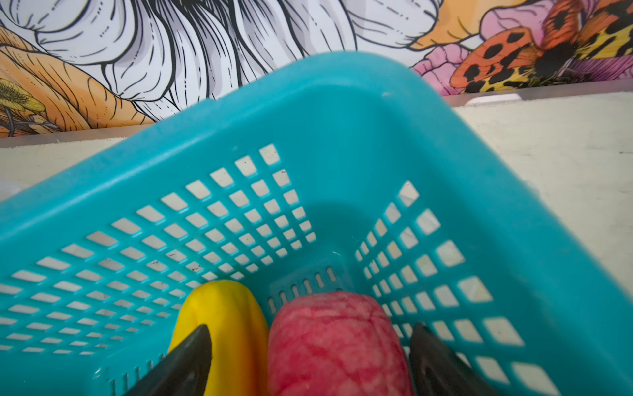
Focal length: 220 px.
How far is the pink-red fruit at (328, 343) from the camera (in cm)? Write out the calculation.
True size ≈ 5.5 cm
Edges: (268, 343), (400, 343)
Size in the image = 400 - 268 = 132 px
Depth = focal length * true size / size in the image = 220 * 5.5 / 132 = 9.2 cm
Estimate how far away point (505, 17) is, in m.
0.155
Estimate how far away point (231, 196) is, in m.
0.099
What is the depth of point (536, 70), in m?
0.188
